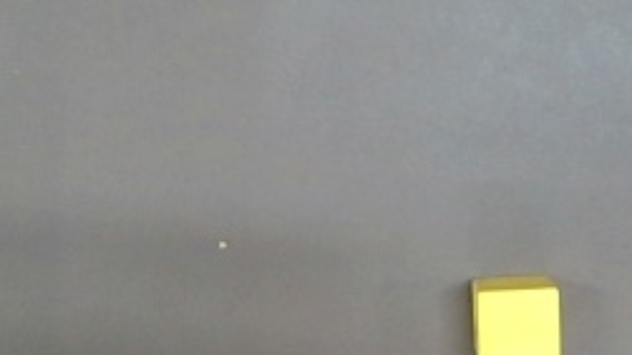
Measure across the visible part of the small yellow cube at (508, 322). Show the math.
True size: about 5.2 cm
Edges: (474, 322), (560, 322)
Size in pixels = 560 - 474 = 86 px
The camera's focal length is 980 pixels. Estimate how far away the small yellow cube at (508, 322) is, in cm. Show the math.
Depth = focal length * true size / size in pixels = 980 * 5.2 / 86 = 59.3 cm
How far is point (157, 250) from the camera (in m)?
0.638
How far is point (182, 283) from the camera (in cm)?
64.1
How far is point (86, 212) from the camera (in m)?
0.636
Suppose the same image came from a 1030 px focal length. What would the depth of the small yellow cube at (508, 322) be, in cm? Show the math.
Depth = focal length * true size / size in pixels = 1030 * 5.2 / 86 = 62.3 cm
